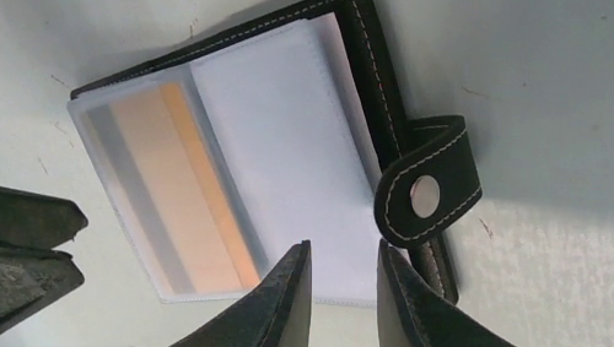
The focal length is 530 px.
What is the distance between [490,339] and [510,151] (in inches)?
2.80

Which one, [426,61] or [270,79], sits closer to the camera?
[426,61]

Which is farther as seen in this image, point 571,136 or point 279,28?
point 279,28

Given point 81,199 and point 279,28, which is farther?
point 81,199

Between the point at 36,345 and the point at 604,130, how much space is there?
1.506 ft

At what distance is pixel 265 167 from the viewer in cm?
18.0

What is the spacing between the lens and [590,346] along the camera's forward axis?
0.487 ft

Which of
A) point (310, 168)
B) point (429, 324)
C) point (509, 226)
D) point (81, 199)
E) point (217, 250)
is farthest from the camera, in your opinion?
point (81, 199)

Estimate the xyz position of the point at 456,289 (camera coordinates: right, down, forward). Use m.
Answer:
(0.048, 0.038, 0.166)

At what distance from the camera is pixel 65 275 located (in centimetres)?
17.9

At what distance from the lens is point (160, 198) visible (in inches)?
8.69

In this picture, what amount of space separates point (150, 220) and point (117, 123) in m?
0.043

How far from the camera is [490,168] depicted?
0.474 ft

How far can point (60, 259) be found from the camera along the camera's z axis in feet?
0.583

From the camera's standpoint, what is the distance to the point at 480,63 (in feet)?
0.442

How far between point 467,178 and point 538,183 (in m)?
0.023

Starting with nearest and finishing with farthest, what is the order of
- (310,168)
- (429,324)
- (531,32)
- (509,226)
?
(429,324) < (531,32) < (509,226) < (310,168)

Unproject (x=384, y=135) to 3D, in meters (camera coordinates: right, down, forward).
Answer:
(0.022, -0.011, 0.149)

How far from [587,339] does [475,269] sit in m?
0.038

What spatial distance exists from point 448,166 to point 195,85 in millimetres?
97

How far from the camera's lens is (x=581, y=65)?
12.1 centimetres

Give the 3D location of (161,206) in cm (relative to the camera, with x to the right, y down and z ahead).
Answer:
(-5.9, 1.4, 22.3)

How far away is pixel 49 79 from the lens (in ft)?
0.845
